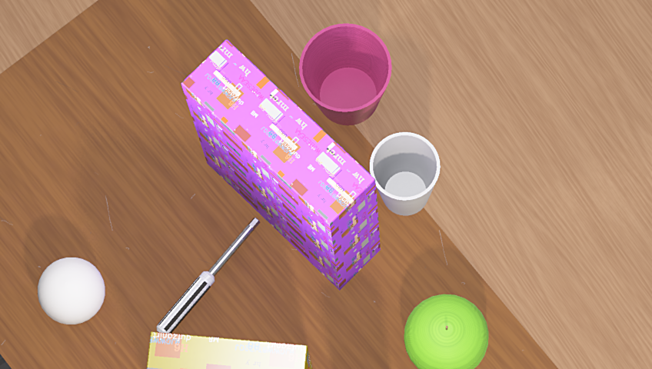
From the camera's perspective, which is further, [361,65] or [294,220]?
[361,65]

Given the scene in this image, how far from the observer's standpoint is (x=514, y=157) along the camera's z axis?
8.119 ft

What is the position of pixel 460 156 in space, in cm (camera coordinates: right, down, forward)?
(13.6, -2.8, 247.7)

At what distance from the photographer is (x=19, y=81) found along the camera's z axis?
2.51 m

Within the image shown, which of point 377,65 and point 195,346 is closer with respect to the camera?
point 195,346

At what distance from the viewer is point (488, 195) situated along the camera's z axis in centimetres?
246.5

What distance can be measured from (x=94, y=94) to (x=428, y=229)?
37.1 cm

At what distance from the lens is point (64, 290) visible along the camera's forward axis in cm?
238.9

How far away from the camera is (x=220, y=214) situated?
2470 millimetres

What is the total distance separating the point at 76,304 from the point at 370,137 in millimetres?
346

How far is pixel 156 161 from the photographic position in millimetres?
2487

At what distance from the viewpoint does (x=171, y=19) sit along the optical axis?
8.284 feet

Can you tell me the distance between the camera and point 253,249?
246.0cm

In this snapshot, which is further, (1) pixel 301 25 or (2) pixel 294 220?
(1) pixel 301 25

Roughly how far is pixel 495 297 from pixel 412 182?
5.65 inches

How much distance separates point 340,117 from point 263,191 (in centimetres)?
14.6

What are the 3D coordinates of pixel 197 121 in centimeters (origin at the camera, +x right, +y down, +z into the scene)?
(-12.1, -6.0, 231.2)
